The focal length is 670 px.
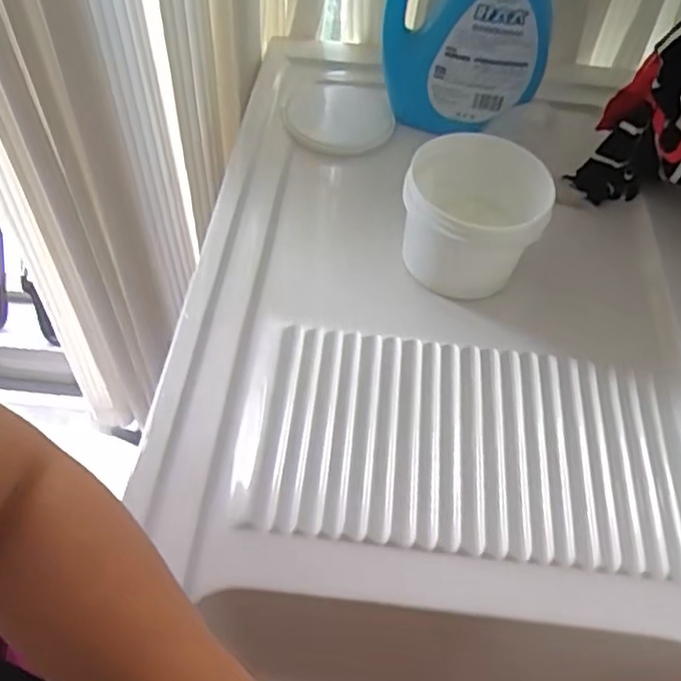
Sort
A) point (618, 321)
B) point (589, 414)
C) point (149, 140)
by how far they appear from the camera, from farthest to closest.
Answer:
point (149, 140), point (618, 321), point (589, 414)

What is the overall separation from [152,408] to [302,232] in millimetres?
495

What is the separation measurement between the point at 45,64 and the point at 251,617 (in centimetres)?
64.8

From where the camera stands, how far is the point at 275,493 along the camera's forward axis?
664 millimetres

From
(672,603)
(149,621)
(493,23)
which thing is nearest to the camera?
(149,621)

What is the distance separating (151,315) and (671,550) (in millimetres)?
769

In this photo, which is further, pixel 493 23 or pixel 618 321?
pixel 618 321

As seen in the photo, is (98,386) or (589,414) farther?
(98,386)

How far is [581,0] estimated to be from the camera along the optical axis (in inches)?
26.48

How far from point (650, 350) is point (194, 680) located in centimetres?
56.3

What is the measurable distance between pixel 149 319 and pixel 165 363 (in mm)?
103

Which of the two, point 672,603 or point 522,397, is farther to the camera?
point 522,397

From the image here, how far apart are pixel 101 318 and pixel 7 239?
1.740ft

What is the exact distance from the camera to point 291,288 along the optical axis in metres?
0.933

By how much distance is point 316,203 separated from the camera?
79.5 centimetres

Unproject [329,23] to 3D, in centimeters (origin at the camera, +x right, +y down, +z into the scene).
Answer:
(-1.7, -49.8, 105.6)

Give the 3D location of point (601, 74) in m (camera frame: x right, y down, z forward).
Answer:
(0.311, -0.317, 0.800)

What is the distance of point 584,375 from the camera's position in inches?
21.35

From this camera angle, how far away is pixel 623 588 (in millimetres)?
455

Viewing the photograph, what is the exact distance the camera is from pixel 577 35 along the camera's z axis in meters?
0.729

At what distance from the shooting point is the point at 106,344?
1123 mm

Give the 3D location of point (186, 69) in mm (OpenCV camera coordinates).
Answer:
(-176, -310, 768)

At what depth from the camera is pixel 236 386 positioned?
1017 millimetres
